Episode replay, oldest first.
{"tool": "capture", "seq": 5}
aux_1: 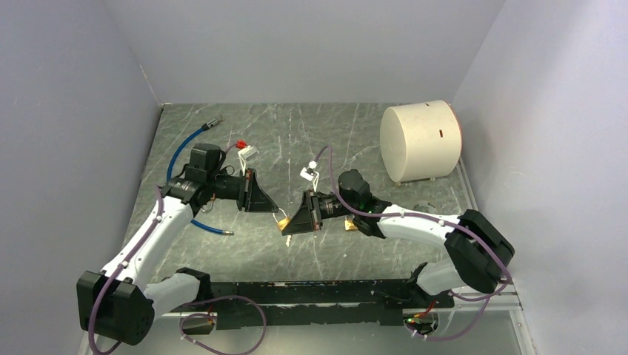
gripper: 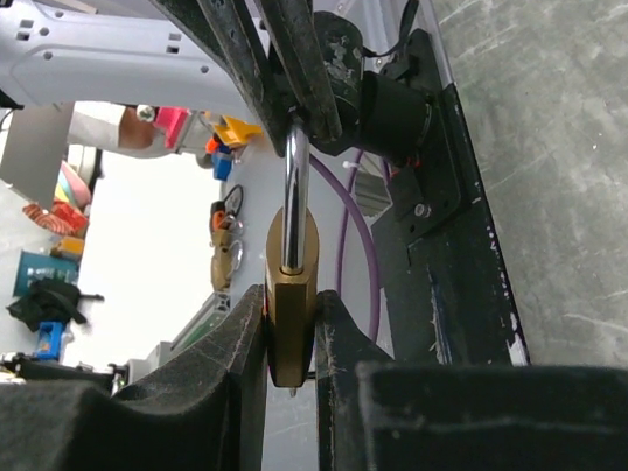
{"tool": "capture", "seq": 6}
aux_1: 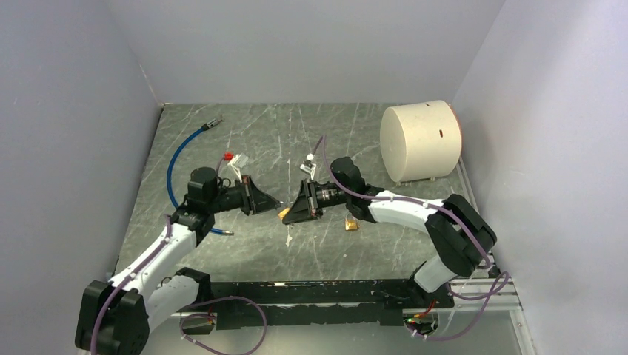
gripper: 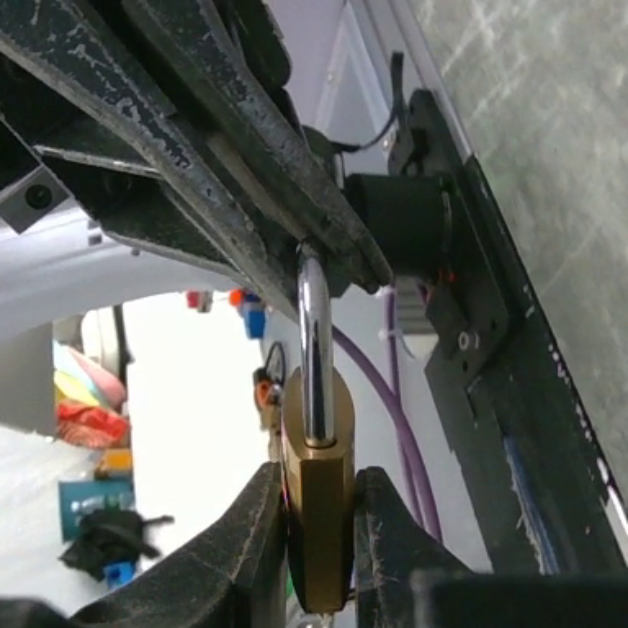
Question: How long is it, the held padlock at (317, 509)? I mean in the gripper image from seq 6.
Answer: Looks like 0.060 metres.

